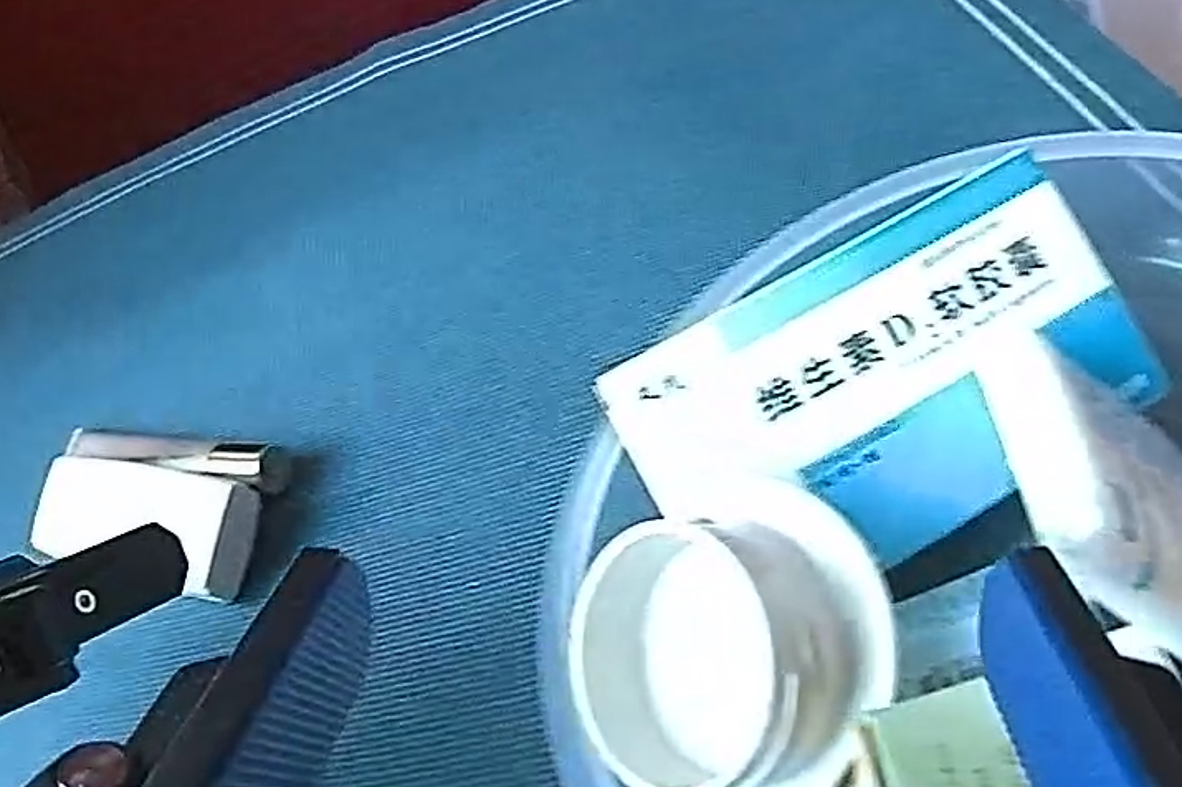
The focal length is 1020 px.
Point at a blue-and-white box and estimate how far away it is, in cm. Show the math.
Position in the image: (834, 379)
Edges: (811, 261), (959, 525)
Apparent size = sqrt((959 - 811)^2 + (525 - 261)^2) = 303 px
Actual size: about 6.3 cm
Depth = focal length * actual size / apparent size = 1020 * 6.3 / 303 = 21.2 cm
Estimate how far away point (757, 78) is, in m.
0.426
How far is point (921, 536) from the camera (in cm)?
20.1
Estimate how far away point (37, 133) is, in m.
1.165
